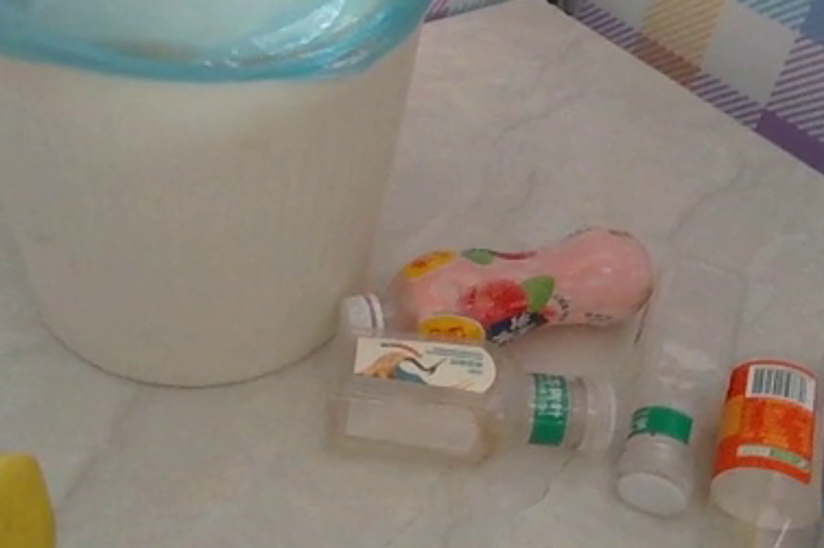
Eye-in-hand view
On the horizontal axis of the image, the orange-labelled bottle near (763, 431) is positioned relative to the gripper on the right.
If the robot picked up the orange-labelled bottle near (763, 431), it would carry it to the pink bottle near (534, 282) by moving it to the left in the frame.
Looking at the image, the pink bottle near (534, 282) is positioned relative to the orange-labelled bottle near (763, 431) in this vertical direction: up.
